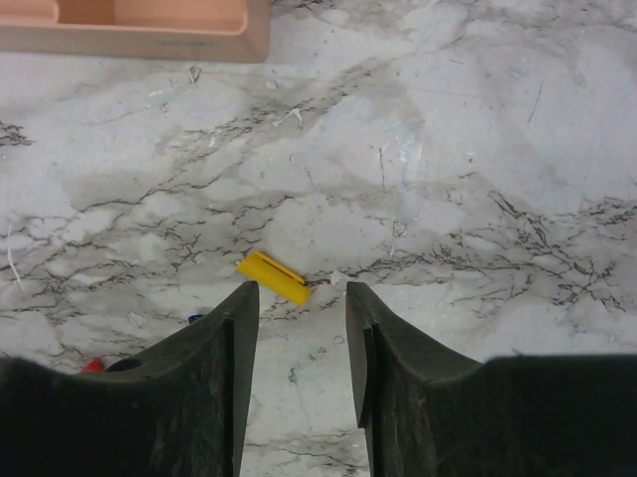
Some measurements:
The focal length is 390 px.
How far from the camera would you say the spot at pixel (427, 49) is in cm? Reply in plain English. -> The camera is separated from the spot at pixel (427, 49) by 19.6 centimeters.
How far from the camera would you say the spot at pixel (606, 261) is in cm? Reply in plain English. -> The camera is separated from the spot at pixel (606, 261) by 20.7 centimeters.
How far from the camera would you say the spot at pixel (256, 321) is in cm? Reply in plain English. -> The camera is separated from the spot at pixel (256, 321) by 13.7 centimeters.
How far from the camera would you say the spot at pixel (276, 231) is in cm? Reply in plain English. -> The camera is separated from the spot at pixel (276, 231) by 21.7 centimeters.
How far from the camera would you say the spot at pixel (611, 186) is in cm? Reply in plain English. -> The camera is separated from the spot at pixel (611, 186) by 20.0 centimeters.
